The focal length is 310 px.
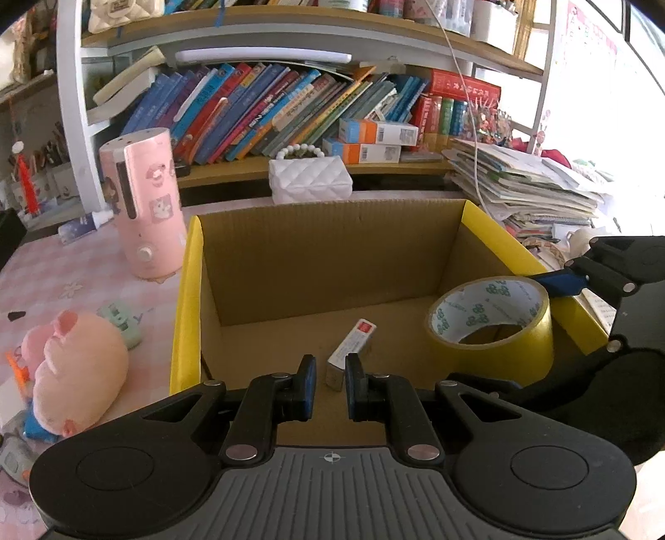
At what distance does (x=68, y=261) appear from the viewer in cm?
34.4

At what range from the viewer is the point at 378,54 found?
1.799 ft

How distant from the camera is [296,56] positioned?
0.427 meters

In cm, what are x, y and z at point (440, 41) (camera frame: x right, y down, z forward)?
(20.4, -47.0, 43.0)

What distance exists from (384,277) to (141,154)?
0.884 feet

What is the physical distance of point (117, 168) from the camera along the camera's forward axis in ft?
0.763

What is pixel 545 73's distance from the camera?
1.506ft

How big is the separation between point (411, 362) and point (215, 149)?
1.647 feet

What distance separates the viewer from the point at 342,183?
46.9cm

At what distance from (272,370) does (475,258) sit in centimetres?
20.2

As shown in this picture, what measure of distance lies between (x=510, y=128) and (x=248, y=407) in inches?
32.27

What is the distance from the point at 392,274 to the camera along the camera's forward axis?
11.45 inches

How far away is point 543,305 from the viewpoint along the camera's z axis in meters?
0.152

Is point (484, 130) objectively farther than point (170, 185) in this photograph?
Yes

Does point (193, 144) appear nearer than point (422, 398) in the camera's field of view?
No

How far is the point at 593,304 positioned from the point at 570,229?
19.5 centimetres

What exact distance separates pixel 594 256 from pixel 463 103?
62.9 cm

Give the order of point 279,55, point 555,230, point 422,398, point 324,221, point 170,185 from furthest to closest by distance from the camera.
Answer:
point 555,230, point 279,55, point 170,185, point 324,221, point 422,398

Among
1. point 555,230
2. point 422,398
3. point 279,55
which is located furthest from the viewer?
point 555,230

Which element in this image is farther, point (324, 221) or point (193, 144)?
point (193, 144)

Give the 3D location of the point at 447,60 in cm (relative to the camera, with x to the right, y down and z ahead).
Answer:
(31.5, -62.8, 64.7)

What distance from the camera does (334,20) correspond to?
377 mm

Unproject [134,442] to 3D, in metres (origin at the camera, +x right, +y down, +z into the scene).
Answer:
(-0.047, 0.036, 0.055)
